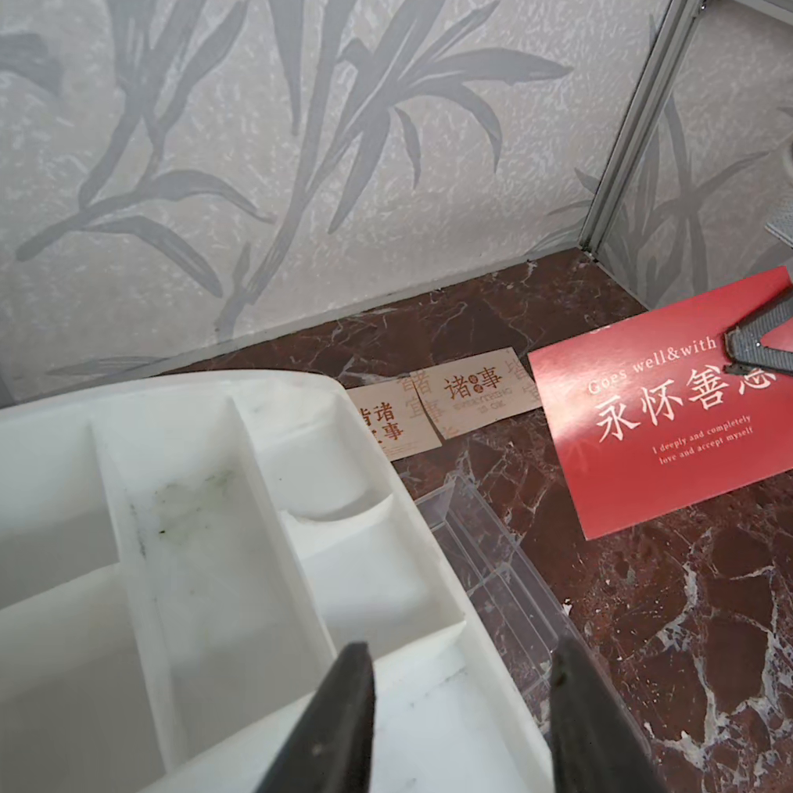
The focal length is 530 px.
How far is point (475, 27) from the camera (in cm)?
55.3
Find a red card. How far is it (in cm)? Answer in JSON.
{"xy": [670, 432], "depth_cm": 27.3}
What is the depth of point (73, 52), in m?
0.375
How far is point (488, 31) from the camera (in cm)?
56.4
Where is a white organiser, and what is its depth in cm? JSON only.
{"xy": [128, 552], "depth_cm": 18.0}
